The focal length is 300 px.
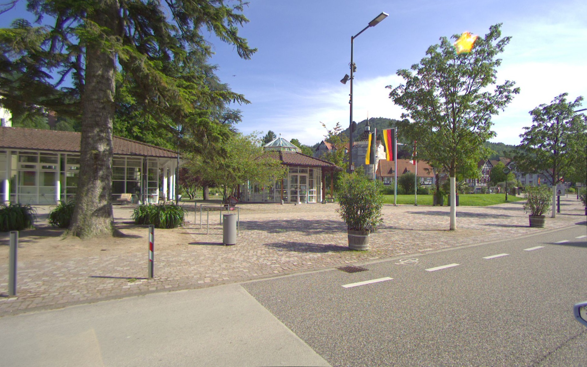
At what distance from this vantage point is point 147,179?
22.2 m

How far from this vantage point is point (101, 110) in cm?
839

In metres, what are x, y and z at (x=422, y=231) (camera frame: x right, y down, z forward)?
(4.43, 1.54, 10.52)

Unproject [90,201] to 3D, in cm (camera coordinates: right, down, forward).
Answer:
(-554, 39, 811)

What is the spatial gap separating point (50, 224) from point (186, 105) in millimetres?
6725

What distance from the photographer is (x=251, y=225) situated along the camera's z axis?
11114 mm

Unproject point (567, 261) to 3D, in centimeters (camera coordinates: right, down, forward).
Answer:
(567, 152, 628)

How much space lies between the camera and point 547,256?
22.9 feet

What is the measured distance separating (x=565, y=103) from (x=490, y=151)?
10666 mm

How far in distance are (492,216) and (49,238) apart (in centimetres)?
1882

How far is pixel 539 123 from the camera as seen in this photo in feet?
61.5

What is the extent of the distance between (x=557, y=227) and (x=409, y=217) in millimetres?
5780

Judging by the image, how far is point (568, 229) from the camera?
11.8 meters

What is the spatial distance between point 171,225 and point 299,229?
451cm

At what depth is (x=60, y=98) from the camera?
372 inches

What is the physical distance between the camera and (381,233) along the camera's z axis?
9.96 metres

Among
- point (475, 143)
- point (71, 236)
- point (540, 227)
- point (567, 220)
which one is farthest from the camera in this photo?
point (567, 220)

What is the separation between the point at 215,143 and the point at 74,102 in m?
5.32

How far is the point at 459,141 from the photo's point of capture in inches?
437

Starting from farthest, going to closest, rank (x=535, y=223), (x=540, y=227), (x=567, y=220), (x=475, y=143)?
(x=567, y=220)
(x=535, y=223)
(x=540, y=227)
(x=475, y=143)

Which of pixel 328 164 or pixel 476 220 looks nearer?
pixel 476 220

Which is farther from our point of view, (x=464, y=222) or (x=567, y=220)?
(x=567, y=220)
